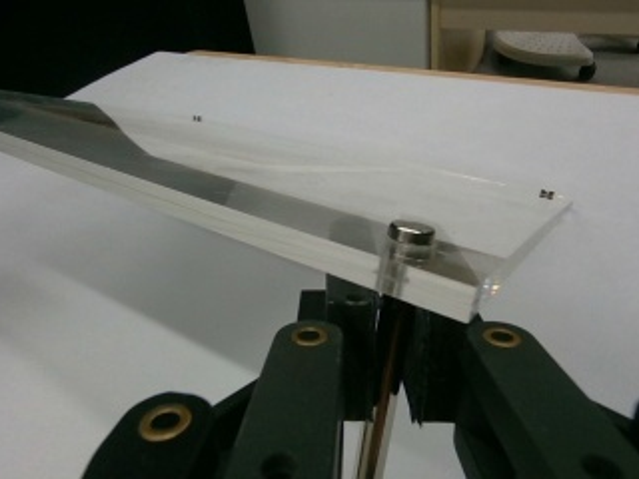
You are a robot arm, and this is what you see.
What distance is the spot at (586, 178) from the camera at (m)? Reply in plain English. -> From where the picture was taken, the spot at (586, 178) is about 0.276 meters away.
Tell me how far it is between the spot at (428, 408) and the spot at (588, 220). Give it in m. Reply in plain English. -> distance from the spot at (428, 408) to the spot at (588, 220) is roughly 0.223 meters
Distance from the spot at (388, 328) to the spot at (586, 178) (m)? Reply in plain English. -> The spot at (388, 328) lies at a distance from the spot at (586, 178) of about 0.260 meters.
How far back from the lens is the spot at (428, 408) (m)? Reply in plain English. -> The camera sees the spot at (428, 408) at a depth of 0.078 meters.
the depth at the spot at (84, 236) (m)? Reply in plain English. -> In camera coordinates, the spot at (84, 236) has a depth of 0.317 meters.
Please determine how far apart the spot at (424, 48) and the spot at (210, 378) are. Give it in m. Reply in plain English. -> The spot at (210, 378) lies at a distance from the spot at (424, 48) of about 1.418 meters.
